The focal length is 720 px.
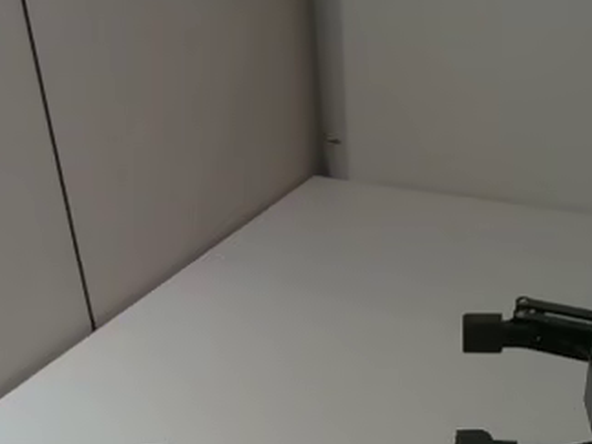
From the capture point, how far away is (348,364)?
579mm

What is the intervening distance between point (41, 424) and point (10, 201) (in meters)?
0.17

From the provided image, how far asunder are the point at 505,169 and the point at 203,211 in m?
0.34

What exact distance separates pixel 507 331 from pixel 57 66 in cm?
41.2

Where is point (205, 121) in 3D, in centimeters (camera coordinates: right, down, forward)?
(-9.5, -10.5, 75.0)

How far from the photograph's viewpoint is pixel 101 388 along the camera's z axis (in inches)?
22.36

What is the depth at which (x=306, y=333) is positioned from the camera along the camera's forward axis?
2.045 ft

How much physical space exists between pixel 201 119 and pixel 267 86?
129mm

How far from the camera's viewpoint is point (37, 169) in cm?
57.0

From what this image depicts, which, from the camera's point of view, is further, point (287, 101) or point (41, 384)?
point (287, 101)

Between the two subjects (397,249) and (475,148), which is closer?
(397,249)

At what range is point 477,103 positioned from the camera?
0.82m

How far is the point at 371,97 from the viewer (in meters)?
0.88

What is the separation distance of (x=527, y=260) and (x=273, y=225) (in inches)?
10.95

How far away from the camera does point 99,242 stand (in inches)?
25.31

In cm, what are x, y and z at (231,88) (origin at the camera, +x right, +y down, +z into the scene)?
(-7.1, -14.5, 78.0)

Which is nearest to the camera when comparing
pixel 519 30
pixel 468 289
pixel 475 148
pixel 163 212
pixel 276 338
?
pixel 276 338

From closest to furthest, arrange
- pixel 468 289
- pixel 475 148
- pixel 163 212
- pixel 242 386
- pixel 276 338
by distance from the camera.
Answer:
pixel 242 386 < pixel 276 338 < pixel 468 289 < pixel 163 212 < pixel 475 148

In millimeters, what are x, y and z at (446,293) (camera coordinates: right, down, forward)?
(139, 66, 671)

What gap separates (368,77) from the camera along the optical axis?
0.87 meters

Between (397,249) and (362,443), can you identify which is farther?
(397,249)

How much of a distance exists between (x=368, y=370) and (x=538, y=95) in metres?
0.39

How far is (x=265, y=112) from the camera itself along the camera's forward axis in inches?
33.46
